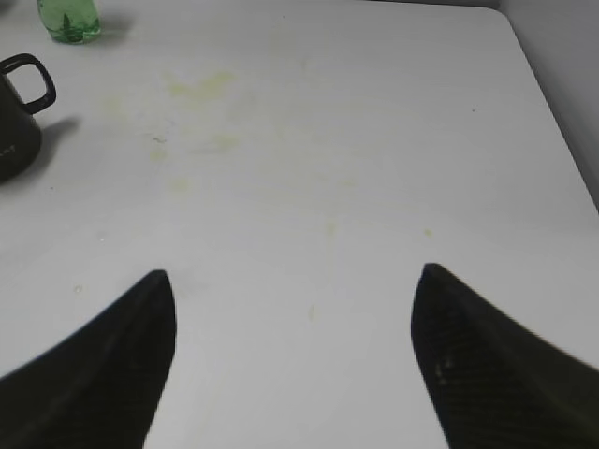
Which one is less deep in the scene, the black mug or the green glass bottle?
The black mug.
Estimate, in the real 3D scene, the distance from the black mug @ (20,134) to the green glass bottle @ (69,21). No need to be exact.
0.19 m.
